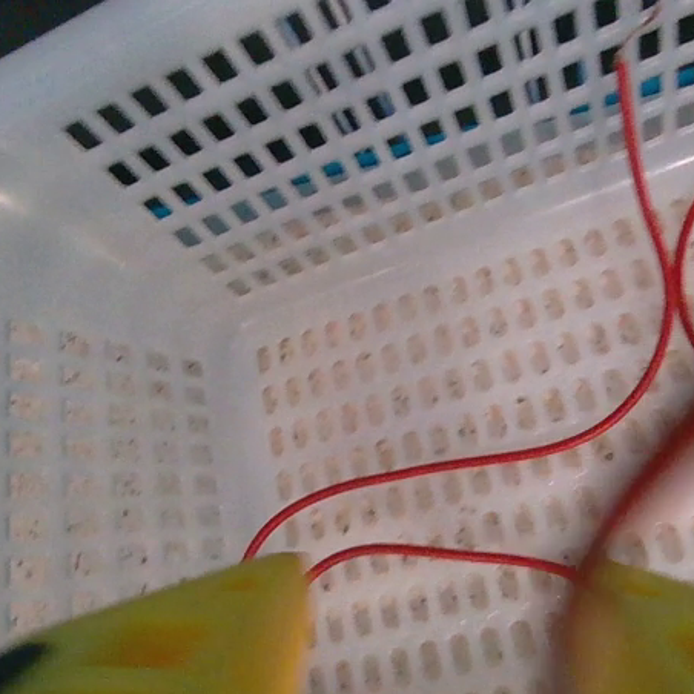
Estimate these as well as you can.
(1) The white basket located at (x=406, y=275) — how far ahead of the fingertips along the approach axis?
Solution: 126 millimetres
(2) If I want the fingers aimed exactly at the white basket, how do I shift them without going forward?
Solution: 11 millimetres to the left, 9 millimetres up
